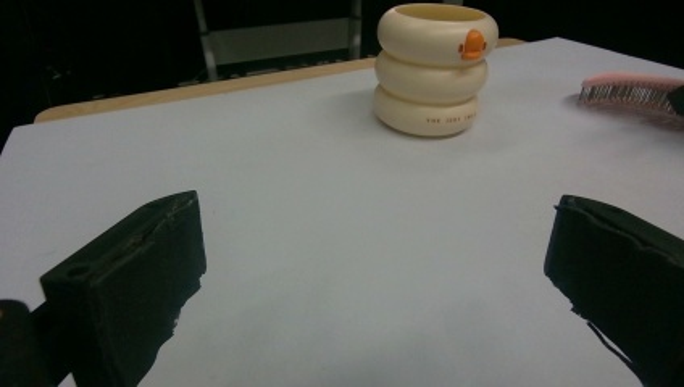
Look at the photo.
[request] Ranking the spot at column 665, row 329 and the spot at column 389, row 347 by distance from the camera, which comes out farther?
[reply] Of the spot at column 665, row 329 and the spot at column 389, row 347, the one farther from the camera is the spot at column 389, row 347.
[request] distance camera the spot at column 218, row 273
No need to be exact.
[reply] Measured from the camera, the spot at column 218, row 273 is 8 inches away.
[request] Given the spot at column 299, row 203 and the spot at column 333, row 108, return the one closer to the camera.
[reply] Checking the spot at column 299, row 203 against the spot at column 333, row 108, the one with less depth is the spot at column 299, row 203.
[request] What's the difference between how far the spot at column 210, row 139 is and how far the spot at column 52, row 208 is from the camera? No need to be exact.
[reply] Measured from the camera, the spot at column 210, row 139 sits behind the spot at column 52, row 208 by 3 inches.
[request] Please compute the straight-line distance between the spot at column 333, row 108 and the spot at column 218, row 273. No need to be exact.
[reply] The vector from the spot at column 333, row 108 to the spot at column 218, row 273 has a length of 9 inches.
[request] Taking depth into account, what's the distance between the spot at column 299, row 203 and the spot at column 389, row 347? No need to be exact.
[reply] distance from the spot at column 299, row 203 to the spot at column 389, row 347 is roughly 5 inches
